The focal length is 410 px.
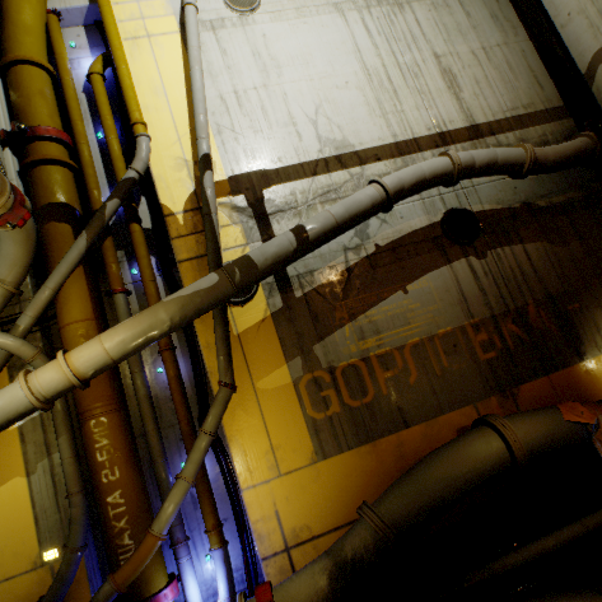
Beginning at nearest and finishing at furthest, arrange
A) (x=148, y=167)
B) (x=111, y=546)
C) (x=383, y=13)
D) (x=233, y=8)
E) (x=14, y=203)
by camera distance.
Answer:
(x=14, y=203) < (x=111, y=546) < (x=148, y=167) < (x=233, y=8) < (x=383, y=13)

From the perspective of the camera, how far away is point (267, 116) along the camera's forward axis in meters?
8.40

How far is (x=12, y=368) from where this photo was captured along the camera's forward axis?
655cm

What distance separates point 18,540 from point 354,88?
10118mm

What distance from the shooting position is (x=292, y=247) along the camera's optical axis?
6411 millimetres

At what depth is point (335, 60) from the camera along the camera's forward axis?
899 cm

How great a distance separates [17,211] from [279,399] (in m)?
4.72

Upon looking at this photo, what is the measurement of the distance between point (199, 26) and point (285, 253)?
19.6 feet

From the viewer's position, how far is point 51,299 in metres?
6.61

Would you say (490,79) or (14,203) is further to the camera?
(490,79)

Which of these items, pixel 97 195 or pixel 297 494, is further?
pixel 97 195

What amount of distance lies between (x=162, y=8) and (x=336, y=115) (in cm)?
438

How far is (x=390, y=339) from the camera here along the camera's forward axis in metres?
7.49

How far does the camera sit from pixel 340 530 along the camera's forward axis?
6.55 meters

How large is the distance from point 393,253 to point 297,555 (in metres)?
5.50

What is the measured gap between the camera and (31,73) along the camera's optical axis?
7.69 metres

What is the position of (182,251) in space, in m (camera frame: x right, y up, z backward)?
(-2.14, 0.89, -7.42)

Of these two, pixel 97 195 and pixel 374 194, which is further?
pixel 97 195

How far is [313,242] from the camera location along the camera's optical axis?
6.54m

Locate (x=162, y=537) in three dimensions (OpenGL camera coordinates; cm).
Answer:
(-192, -330, -564)

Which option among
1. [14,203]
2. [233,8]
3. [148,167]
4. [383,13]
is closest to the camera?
[14,203]

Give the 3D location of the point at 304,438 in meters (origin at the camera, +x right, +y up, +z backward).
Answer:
(0.07, -2.33, -6.84)

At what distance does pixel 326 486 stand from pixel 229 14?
977 centimetres
